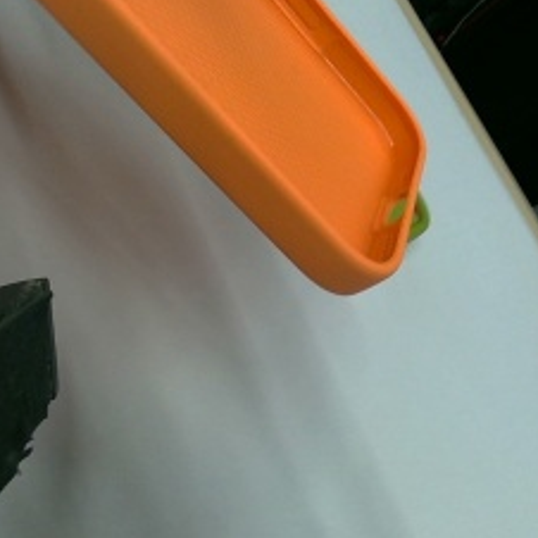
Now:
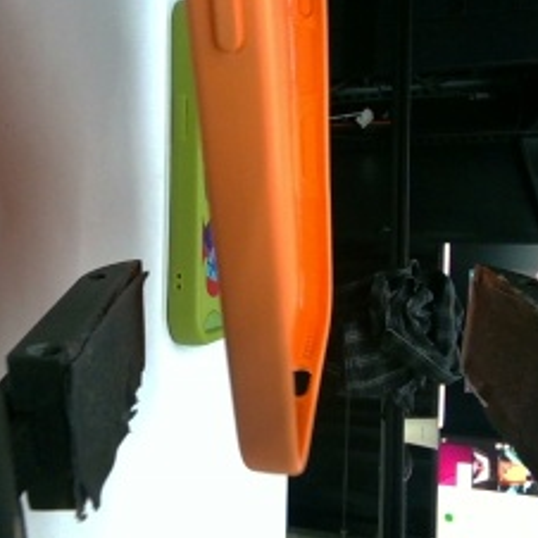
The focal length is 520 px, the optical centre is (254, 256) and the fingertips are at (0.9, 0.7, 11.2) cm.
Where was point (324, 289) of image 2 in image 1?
[410, 123]
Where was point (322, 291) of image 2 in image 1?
[408, 125]
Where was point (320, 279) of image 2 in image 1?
[400, 116]
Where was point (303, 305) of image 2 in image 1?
[393, 143]
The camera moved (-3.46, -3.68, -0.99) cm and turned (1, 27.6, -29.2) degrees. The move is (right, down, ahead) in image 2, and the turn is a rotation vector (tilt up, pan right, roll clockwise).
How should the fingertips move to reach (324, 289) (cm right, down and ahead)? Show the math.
In image 1: (410, 123)
Lens distortion: small
Corrected for the turn = (410, 123) rotated by (-1, -27.6, 29.2) degrees = (205, 165)
Disparity in y = 165 - 289 = -124 px
Pixels from centre = 165 - 256 = -91 px
Depth = (focal length * move down - pixels from centre * move ahead) / disparity = (520 * (-3.68) - (-91) * (-0.99)) / (-124) = (-1913.6 - 90.09) / (-124) = -2003.69 / (-124) = 16.2 cm
Right of the camera = (x - centre x) * depth / focal length = (324 - 254) * 16.2 / 520 = 2.2 cm
Down from the camera = (y - centre y) * depth / focal length = (289 - 256) * 16.2 / 520 = 1.0 cm
Offset = (right, down, depth) - fingertips = (2.2, 1.0, 16.2) - (0.9, 0.7, 11.2) = (1.3, 0.3, 5.0) cm
Between the fingers? no
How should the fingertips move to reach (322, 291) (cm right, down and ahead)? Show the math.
In image 1: (408, 125)
Lens distortion: small
Corrected for the turn = (408, 125) rotated by (-1, -27.6, 29.2) degrees = (203, 166)
Disparity in y = 166 - 291 = -125 px
Pixels from centre = 166 - 256 = -90 px
Depth = (focal length * move down - pixels from centre * move ahead) / disparity = (520 * (-3.68) - (-90) * (-0.99)) / (-125) = (-1913.6 - 89.1) / (-125) = -2002.7 / (-125) = 16.0 cm
Right of the camera = (x - centre x) * depth / focal length = (322 - 254) * 16.0 / 520 = 2.1 cm
Down from the camera = (y - centre y) * depth / focal length = (291 - 256) * 16.0 / 520 = 1.1 cm
Offset = (right, down, depth) - fingertips = (2.1, 1.1, 16.0) - (0.9, 0.7, 11.2) = (1.2, 0.4, 4.8) cm
Between the fingers? no
